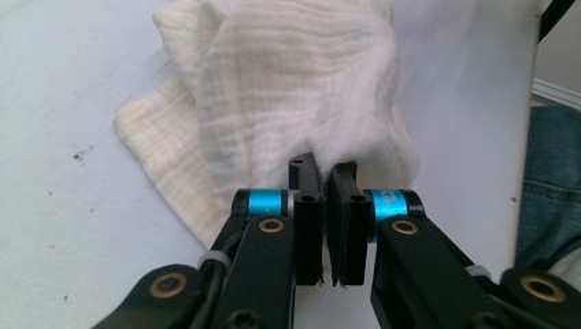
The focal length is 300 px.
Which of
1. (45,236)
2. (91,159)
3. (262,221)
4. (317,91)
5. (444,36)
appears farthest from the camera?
(444,36)

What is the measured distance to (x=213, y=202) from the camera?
0.18 meters

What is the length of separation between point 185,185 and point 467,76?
0.736ft

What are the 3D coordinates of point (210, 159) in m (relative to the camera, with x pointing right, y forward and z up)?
(-0.045, 0.166, 0.003)

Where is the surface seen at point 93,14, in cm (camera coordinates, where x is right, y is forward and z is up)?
(-18.3, 27.5, 14.0)

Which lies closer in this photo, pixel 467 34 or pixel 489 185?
pixel 489 185

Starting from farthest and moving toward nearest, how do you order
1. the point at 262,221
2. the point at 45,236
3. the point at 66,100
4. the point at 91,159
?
the point at 66,100 → the point at 91,159 → the point at 45,236 → the point at 262,221

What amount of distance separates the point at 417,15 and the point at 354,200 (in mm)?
257

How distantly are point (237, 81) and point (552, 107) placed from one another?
31.6 cm

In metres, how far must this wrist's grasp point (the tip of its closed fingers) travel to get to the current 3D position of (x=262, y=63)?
0.07

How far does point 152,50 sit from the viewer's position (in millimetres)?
248

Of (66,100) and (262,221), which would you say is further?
(66,100)

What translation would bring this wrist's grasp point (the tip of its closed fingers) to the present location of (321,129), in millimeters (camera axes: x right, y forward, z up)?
(3, 10, 22)

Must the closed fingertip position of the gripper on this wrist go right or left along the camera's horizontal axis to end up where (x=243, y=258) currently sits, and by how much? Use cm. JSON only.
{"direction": "left", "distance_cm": 1.9}

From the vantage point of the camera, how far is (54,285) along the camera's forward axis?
15.5 cm

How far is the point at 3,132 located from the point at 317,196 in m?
0.24

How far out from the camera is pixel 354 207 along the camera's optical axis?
7.9cm

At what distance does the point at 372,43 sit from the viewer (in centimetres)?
13.9

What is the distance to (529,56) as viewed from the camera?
0.793 ft

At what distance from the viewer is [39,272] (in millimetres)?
159

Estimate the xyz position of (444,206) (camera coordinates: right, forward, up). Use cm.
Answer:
(9.2, 17.6, -2.5)

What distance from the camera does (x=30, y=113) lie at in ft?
0.70

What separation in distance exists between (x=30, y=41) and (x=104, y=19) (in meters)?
0.06

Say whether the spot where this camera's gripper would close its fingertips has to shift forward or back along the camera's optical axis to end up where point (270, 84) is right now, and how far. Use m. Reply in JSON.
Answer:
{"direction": "forward", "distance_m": 0.038}

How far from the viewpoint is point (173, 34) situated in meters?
0.21

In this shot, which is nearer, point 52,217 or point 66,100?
point 52,217

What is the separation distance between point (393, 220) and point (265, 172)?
70 mm
